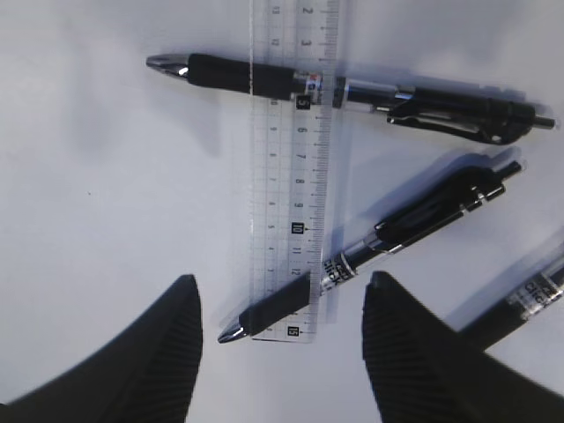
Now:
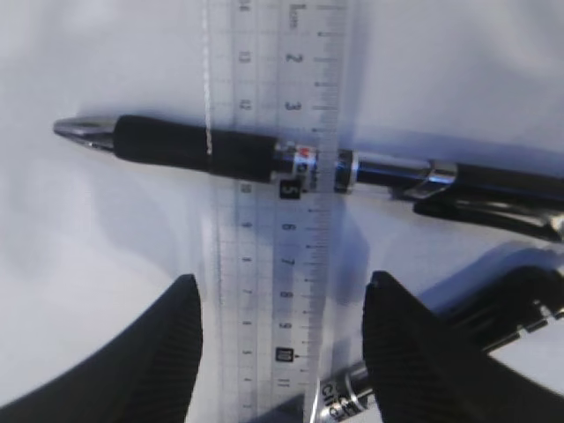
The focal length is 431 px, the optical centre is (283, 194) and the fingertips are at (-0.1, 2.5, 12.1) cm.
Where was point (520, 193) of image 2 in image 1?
[459, 107]
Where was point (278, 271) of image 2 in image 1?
[294, 163]
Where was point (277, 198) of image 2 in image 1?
[294, 109]
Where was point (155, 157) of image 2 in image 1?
[215, 80]
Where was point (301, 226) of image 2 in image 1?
[311, 129]
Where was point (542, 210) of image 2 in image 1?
[475, 121]
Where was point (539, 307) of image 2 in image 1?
[476, 192]
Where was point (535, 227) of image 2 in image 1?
[471, 133]
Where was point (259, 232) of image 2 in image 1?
[282, 134]
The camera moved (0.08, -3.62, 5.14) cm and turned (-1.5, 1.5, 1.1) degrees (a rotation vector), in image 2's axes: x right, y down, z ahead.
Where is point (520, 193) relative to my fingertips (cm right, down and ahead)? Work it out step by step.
Same point in image 1: (459, 107)
Lens distortion: small
Without the rotation = (459, 107) rotated by (1.5, -1.5, -1.1) degrees = (445, 93)
Disparity in y = 93 - 193 = -100 px
Pixels from centre = 93 - 194 = -101 px
Depth = (focal length * move down - pixels from centre * move ahead) / disparity = (431 * (-3.62) - (-101) * 5.14) / (-100) = (-1560.22 - (-519.14)) / (-100) = -1041.08 / (-100) = 10.4 cm
Right of the camera = (x - centre x) * depth / focal length = (520 - 283) * 10.4 / 431 = 5.7 cm
Down from the camera = (y - centre y) * depth / focal length = (193 - 194) * 10.4 / 431 = 0.0 cm
Offset = (right, down, depth) - fingertips = (5.7, 0.0, 10.4) - (-0.1, 2.5, 12.1) = (5.8, -2.5, -1.7) cm
If I closed now, would that point be between the fingertips? no
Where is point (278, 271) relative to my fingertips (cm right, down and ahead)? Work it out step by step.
Same point in image 1: (294, 163)
Lens distortion: small
Without the rotation = (294, 163) rotated by (1.5, -1.5, -1.1) degrees = (282, 152)
Disparity in y = 152 - 271 = -119 px
Pixels from centre = 152 - 194 = -42 px
Depth = (focal length * move down - pixels from centre * move ahead) / disparity = (431 * (-3.62) - (-42) * 5.14) / (-119) = (-1560.22 - (-215.88)) / (-119) = -1344.34 / (-119) = 11.3 cm
Right of the camera = (x - centre x) * depth / focal length = (278 - 283) * 11.3 / 431 = -0.1 cm
Down from the camera = (y - centre y) * depth / focal length = (271 - 194) * 11.3 / 431 = 2.0 cm
Offset = (right, down, depth) - fingertips = (-0.1, 2.0, 11.3) - (-0.1, 2.5, 12.1) = (0.0, -0.5, -0.8) cm
If I closed now, would that point be between the fingertips? yes
